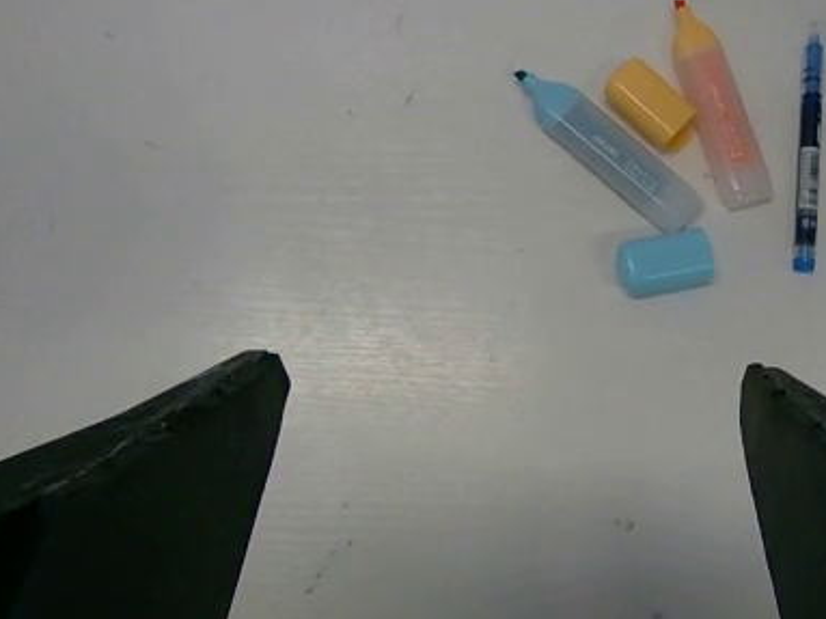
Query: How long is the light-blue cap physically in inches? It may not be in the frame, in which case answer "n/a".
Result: Looks like 1.7 in.
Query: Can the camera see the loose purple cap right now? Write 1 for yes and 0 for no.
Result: 0
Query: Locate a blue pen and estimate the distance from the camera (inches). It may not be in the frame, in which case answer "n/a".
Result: column 805, row 147, 15.4 in
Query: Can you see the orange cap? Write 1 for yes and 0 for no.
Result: 1
